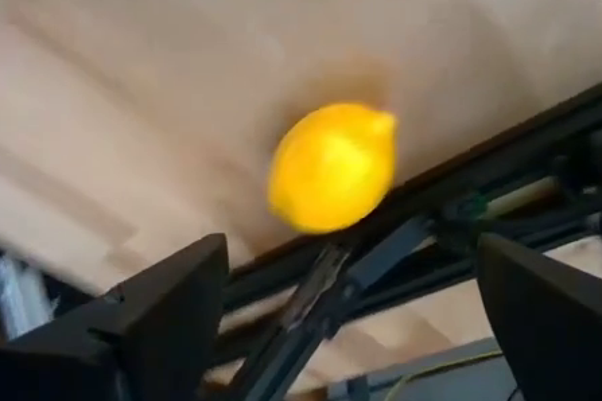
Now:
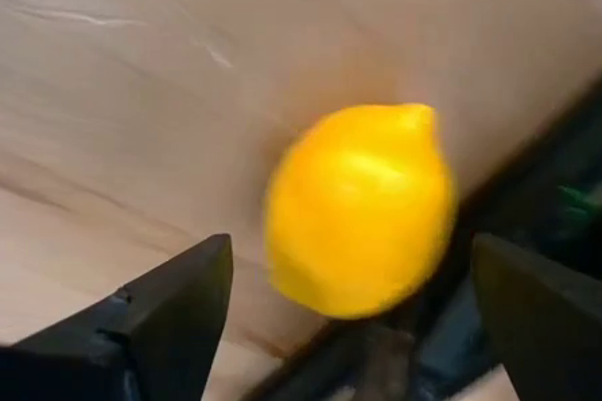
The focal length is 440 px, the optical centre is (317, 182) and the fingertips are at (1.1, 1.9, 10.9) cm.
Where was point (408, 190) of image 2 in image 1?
[366, 168]
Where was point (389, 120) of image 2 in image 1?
[370, 119]
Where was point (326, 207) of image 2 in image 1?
[316, 163]
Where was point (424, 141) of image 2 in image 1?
[386, 140]
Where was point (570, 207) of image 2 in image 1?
[475, 204]
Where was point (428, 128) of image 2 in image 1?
[391, 131]
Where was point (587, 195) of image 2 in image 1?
[488, 200]
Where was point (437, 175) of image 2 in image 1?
[386, 163]
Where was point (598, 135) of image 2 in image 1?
[501, 162]
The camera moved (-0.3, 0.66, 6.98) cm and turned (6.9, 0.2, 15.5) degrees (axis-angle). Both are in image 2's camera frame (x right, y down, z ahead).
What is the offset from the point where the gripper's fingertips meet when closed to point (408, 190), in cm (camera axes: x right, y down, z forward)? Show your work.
In image 1: (366, 168)
Lens distortion: small
Corrected for the turn = (366, 168) rotated by (-6.9, -0.2, -15.5) degrees = (366, 208)
Shift in x = 366 - 408 = -42 px
Pixels from centre = 366 - 317 = 49 px
Depth = (focal length × move right - pixels from centre × move ahead) / shift = (440 × (-0.3) - 49 × 6.98) / (-42) = (-132 - 342.02) / (-42) = -474.02 / (-42) = 11.3 cm
Right of the camera = (x - centre x) × depth / focal length = (408 - 317) × 11.3 / 440 = 2.3 cm
Down from the camera = (y - centre y) × depth / focal length = (190 - 182) × 11.3 / 440 = 0.2 cm
Offset = (right, down, depth) - fingertips = (2.3, 0.2, 11.3) - (1.1, 1.9, 10.9) = (1.2, -1.7, 0.4) cm
If I closed now, would that point be between the fingertips? maybe
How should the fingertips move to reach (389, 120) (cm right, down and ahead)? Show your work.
In image 1: (370, 119)
Lens distortion: small
Corrected for the turn = (370, 119) rotated by (-6.9, -0.2, -15.5) degrees = (356, 160)
Shift in y = 160 - 120 = 40 px
Pixels from centre = 160 - 182 = -22 px
Depth = (focal length × move down - pixels from centre × move ahead) / shift = (440 × 0.66 - (-22) × 6.98) / 40 = (290.4 - (-153.56)) / 40 = 443.96 / 40 = 11.1 cm
Right of the camera = (x - centre x) × depth / focal length = (389 - 317) × 11.1 / 440 = 1.8 cm
Down from the camera = (y - centre y) × depth / focal length = (120 - 182) × 11.1 / 440 = -1.6 cm
Offset = (right, down, depth) - fingertips = (1.8, -1.6, 11.1) - (1.1, 1.9, 10.9) = (0.7, -3.5, 0.2) cm
If I closed now, would that point be between the fingertips? no
